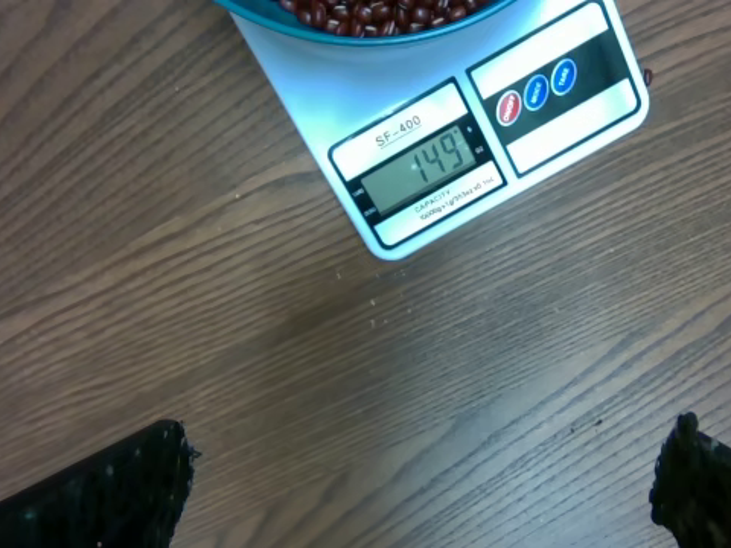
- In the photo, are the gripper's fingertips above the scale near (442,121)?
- No.
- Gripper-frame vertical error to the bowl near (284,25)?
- It's 7.5 cm up.
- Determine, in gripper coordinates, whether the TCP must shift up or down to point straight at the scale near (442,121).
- Go up.
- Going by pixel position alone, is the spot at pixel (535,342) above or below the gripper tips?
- The spot at pixel (535,342) appears above the gripper tips in the picture.
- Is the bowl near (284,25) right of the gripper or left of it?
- Looks like left.
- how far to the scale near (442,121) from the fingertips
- 17.1 cm from the fingertips.
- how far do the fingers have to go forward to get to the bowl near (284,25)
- That'd be 12.9 cm.
